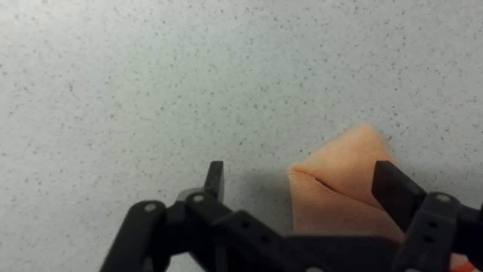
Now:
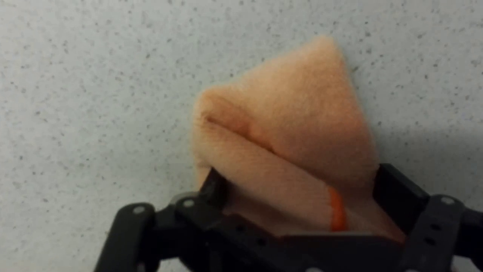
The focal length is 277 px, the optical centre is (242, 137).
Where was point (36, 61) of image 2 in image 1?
[161, 154]
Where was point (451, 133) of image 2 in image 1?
[468, 177]
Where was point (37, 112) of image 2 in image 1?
[159, 191]
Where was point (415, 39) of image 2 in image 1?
[429, 114]
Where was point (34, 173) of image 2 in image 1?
hidden
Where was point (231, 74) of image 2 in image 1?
[300, 150]
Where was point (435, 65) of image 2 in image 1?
[447, 130]
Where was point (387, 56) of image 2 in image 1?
[411, 127]
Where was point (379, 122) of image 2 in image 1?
[413, 173]
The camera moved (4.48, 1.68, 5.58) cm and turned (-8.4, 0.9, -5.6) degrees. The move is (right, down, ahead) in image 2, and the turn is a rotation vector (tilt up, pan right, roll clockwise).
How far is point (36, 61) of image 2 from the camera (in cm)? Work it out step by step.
Match in image 1: (161, 154)
Lens distortion: small
Without the rotation = (161, 154) rotated by (8.4, -0.9, 5.6) degrees = (157, 105)
Disparity in x = 157 - 36 = 121 px
Pixels from centre = 157 - 242 = -85 px
Depth = (focal length × move right - pixels from centre × move ahead) / disparity = (277 × 4.48 - (-85) × 5.58) / 121 = (1240.96 - (-474.3)) / 121 = 1715.26 / 121 = 14.2 cm
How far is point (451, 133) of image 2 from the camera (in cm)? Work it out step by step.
Match in image 1: (468, 177)
Lens distortion: small
Without the rotation = (468, 177) rotated by (8.4, -0.9, 5.6) degrees = (455, 157)
Disparity in y = 157 - 133 = 24 px
Pixels from centre = 157 - 137 = 20 px
Depth = (focal length × move down - pixels from centre × move ahead) / disparity = (277 × 1.68 - 20 × 5.58) / 24 = (465.36 - 111.6) / 24 = 353.76 / 24 = 14.7 cm
